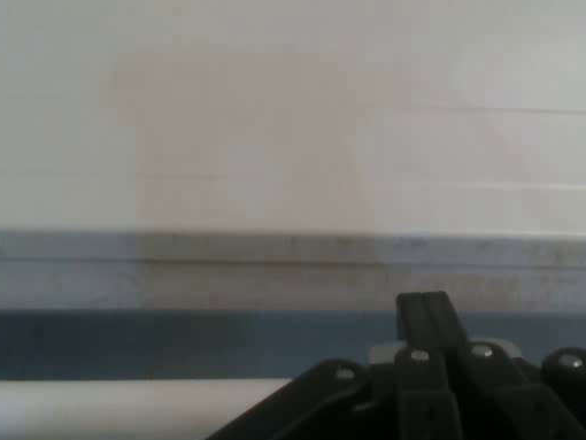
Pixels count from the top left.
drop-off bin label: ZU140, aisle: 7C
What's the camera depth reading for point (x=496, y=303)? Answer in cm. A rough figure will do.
25 centimetres
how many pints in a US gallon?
8 pints
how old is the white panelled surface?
Can't tell its age from a photo.
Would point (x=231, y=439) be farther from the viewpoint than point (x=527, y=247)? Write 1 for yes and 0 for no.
0
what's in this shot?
A blurry view of a pale panelled surface with grey and blue-grey horizontal bands below it, a pale strip at the bottom left, and a black gripper with metal screws at the lower right.
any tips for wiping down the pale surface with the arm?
Use a soft cloth with light, even pressure and go slowly over the ridges.
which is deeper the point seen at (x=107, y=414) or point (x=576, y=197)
Point (x=576, y=197)
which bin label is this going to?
ZU140
